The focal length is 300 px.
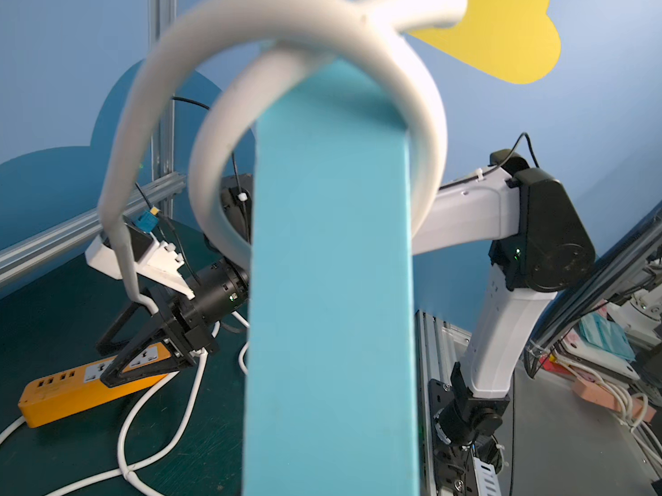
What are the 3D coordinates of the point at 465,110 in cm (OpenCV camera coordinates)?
(24.4, -23.2, 56.8)

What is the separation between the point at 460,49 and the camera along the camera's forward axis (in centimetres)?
53.2

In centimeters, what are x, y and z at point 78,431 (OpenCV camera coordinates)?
(-30.6, 20.8, 34.7)

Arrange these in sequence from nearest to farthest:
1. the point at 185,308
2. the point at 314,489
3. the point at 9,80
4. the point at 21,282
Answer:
the point at 314,489 < the point at 185,308 < the point at 9,80 < the point at 21,282

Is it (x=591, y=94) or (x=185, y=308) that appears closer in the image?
(x=185, y=308)

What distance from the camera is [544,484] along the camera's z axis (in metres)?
0.507

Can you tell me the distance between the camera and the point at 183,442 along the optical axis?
37.5 cm

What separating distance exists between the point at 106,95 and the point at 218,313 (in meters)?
0.461

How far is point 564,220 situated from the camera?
0.280m

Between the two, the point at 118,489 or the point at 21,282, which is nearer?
the point at 118,489

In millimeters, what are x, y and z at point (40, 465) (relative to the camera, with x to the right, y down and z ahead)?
(-321, 224, 313)

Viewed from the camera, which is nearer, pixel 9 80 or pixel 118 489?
pixel 118 489

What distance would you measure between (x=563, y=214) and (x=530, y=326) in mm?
146

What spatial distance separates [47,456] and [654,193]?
1.009 m

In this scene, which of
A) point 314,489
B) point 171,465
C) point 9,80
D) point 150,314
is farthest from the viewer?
point 9,80

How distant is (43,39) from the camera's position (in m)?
0.412

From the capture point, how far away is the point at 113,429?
0.361m

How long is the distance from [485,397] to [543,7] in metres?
0.565

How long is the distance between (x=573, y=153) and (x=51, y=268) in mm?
941

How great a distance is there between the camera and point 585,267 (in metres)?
0.299

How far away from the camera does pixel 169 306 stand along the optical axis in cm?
28.0

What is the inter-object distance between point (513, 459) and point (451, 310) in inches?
12.17

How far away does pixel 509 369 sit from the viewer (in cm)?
39.9
